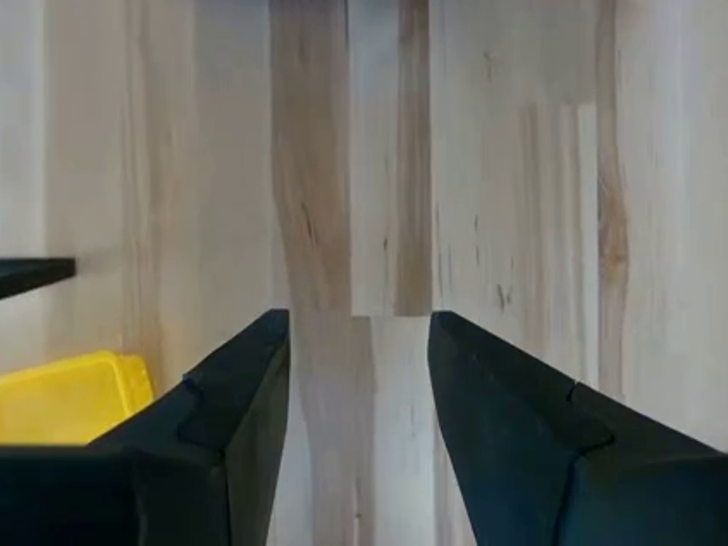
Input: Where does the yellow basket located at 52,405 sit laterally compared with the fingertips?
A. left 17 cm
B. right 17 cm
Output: A
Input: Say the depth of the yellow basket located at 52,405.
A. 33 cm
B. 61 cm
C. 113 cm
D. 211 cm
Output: A
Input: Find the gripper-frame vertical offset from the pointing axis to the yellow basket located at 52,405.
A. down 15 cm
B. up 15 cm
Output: A
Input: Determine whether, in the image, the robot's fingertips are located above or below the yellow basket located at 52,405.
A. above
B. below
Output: A
